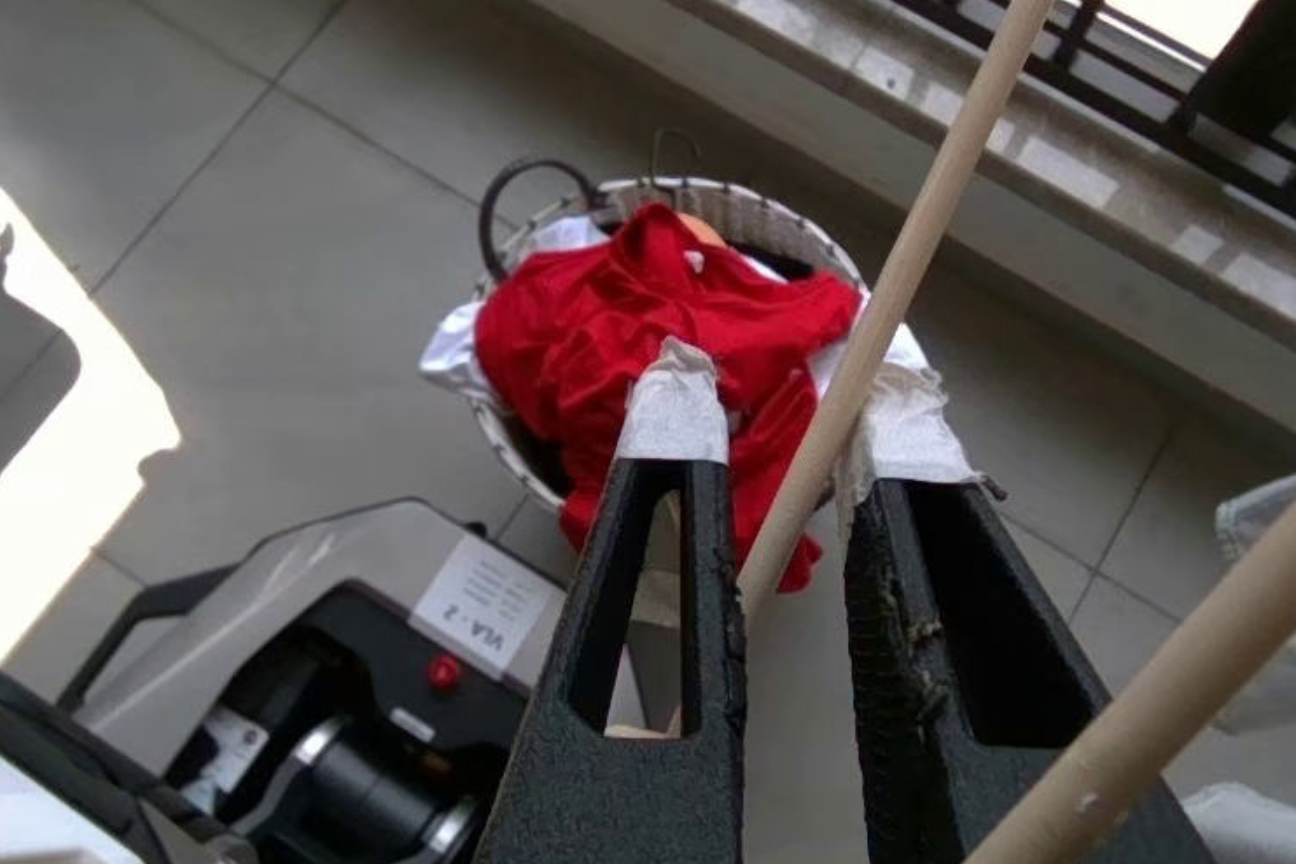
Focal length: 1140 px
**gripper aperture needed for the white label at (x=481, y=606)? No need to be exact. Use a full sentence.**
The span of the white label at (x=481, y=606) from edge to edge is 100 mm.

**Can you tell how far the white label at (x=481, y=606) is from the camera? No need to be exact. Use a full sentence.**
Relative to the camera, the white label at (x=481, y=606) sits at a depth of 1029 mm.

**what is distance between the white label at (x=481, y=606) and the garment at (x=583, y=313)
No need to be exact. Use a full sentence.**
The garment at (x=583, y=313) lies at a distance from the white label at (x=481, y=606) of about 281 mm.

**In this picture, how far from the camera is the laundry basket? No need to be exact. Tell me briefly.**
The laundry basket is at a depth of 1068 mm.

